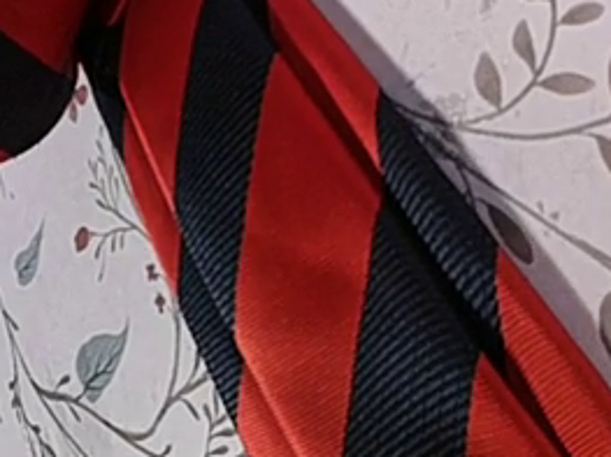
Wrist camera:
Relative to point (426,142), point (49,356) is further back by 9.7 cm.
Comparing point (154,156) and point (593,40), the more distant object is point (154,156).
Point (412,314) sits 10.4 cm from the camera.
The direct distance between point (491,45) and point (154,156) works out to 6.3 cm.
The camera is separated from point (588,381) by 9.0 cm.
